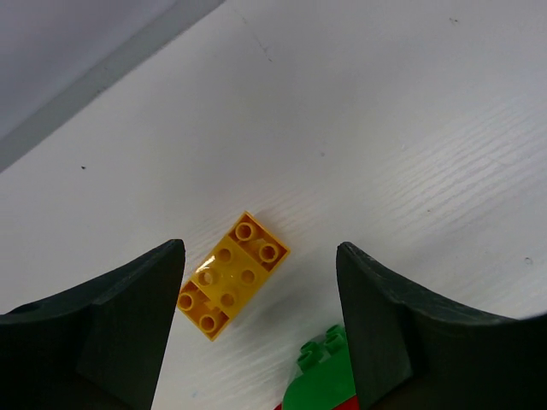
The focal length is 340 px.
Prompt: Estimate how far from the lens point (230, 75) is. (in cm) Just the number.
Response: 19.4

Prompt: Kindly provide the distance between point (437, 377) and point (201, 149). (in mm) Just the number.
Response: 165

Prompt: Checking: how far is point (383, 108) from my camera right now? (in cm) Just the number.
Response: 17.7

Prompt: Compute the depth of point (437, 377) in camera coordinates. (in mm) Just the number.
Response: 61

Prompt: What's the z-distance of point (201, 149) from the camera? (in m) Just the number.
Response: 0.195

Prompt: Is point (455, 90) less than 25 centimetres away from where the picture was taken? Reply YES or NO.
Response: YES

